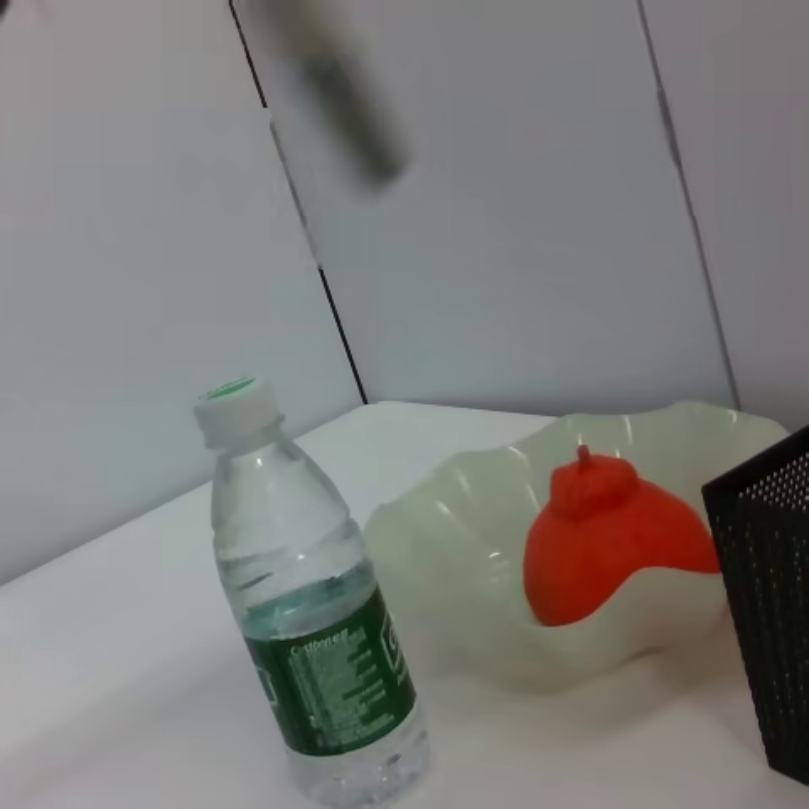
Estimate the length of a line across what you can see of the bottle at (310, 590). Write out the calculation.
Physical size ≈ 5.6 cm
Opposite edges: (235, 616), (371, 570)
Size in the image = sqrt((371 - 235)^2 + (616 - 570)^2) = 144 px
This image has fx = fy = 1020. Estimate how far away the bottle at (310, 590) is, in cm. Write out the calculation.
Depth = focal length * physical size / size in the image = 1020 * 5.6 / 144 = 39.7 cm
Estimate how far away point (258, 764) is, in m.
0.468
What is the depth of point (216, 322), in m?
0.923
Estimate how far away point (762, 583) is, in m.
0.323
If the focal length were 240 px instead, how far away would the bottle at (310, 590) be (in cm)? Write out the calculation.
Depth = focal length * physical size / size in the image = 240 * 5.6 / 144 = 9.3 cm
